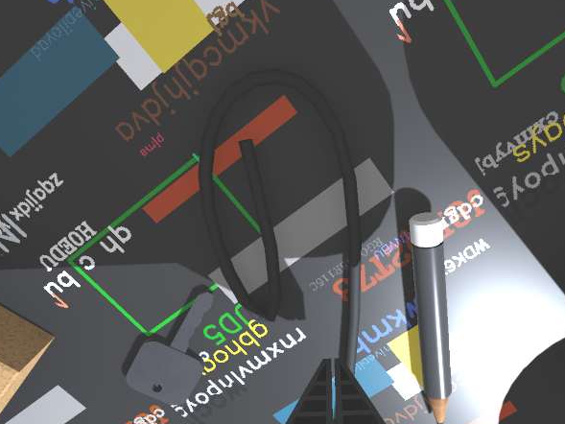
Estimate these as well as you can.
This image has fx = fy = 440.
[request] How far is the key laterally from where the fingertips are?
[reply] 6.2 centimetres left
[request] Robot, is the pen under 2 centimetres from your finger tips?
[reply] no
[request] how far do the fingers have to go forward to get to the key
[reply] 1.5 centimetres
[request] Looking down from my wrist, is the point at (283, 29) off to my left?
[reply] yes
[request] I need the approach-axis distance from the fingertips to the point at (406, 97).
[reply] 2.3 centimetres
